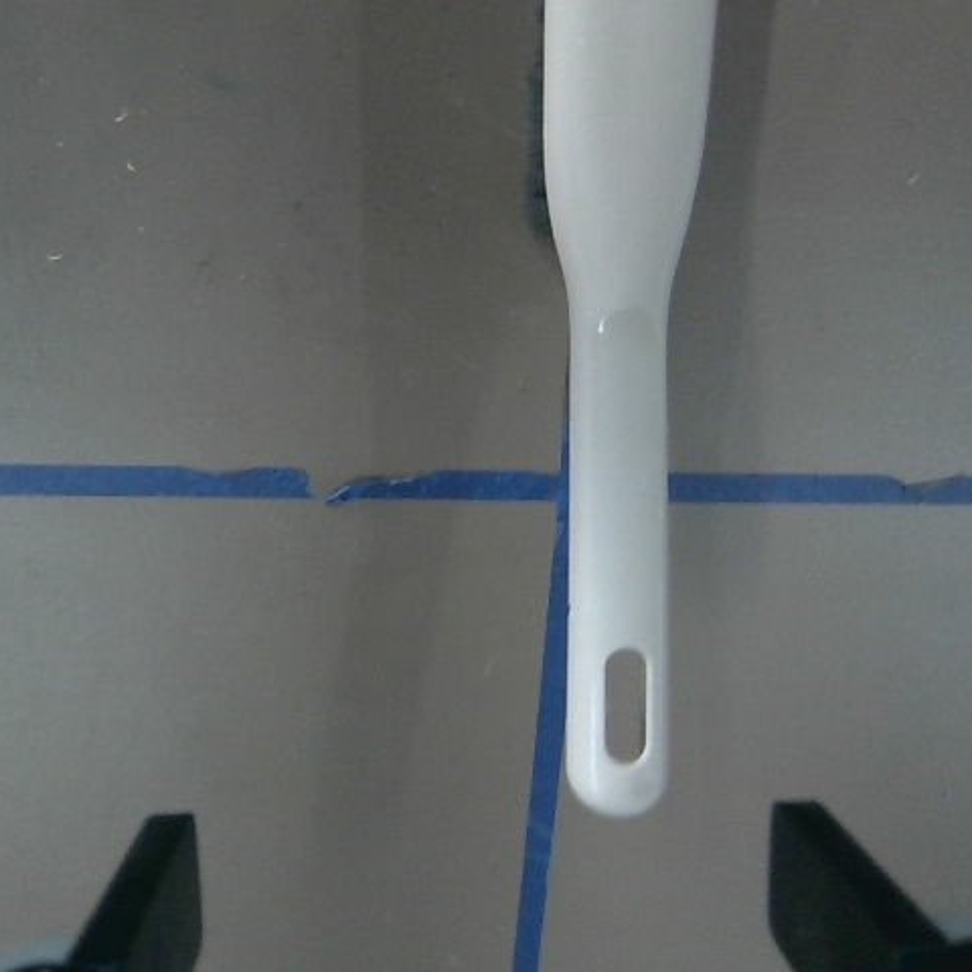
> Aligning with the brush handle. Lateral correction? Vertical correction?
right by 0.037 m / up by 0.148 m
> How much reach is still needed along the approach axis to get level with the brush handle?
0.066 m
